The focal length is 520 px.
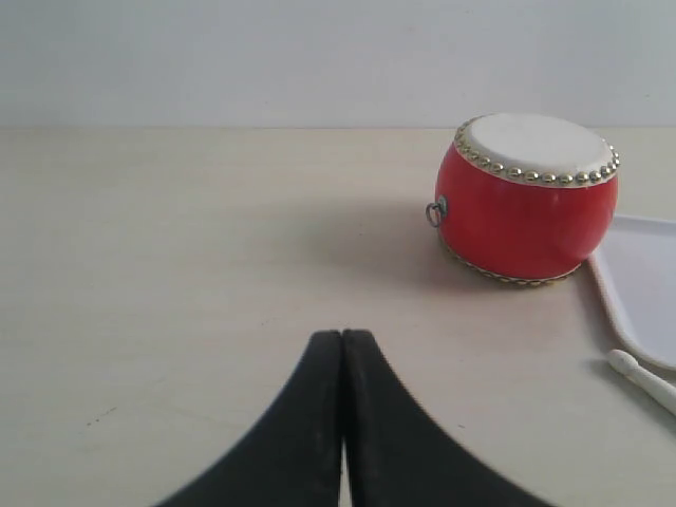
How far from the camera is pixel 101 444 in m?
0.297

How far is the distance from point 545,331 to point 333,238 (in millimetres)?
192

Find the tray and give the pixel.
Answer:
(646, 301)

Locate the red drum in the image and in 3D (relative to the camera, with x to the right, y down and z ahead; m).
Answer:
(528, 202), at (0.137, -0.020, 0.372)

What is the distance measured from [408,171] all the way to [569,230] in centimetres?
23.2

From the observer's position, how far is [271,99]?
659 mm

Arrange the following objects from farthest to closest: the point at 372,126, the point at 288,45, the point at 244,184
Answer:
the point at 372,126
the point at 288,45
the point at 244,184

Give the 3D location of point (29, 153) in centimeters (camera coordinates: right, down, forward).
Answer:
(-34.5, -8.6, 59.0)

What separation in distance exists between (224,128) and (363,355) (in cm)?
60.7

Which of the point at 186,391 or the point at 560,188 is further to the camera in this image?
the point at 560,188

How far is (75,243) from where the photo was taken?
0.453 metres

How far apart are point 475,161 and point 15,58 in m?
0.541

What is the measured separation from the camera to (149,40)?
0.606 metres

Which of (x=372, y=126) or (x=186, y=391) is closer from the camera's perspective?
(x=186, y=391)

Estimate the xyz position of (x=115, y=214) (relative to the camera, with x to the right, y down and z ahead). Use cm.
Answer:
(-20.8, -1.4, 49.2)

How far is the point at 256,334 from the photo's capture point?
0.369 meters

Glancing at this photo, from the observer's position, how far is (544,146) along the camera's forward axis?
396mm

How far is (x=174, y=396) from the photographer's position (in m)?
0.324

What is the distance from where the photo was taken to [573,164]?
373 mm
